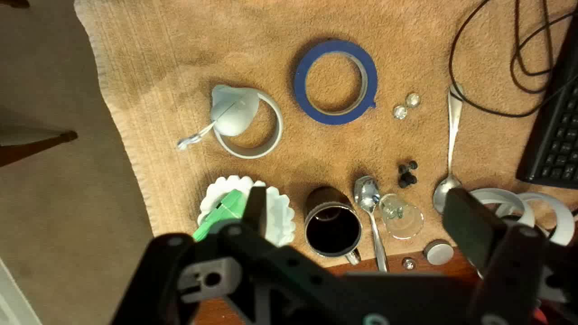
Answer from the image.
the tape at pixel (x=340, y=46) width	11 cm
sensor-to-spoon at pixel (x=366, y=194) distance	47 cm
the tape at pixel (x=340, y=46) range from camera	41 cm
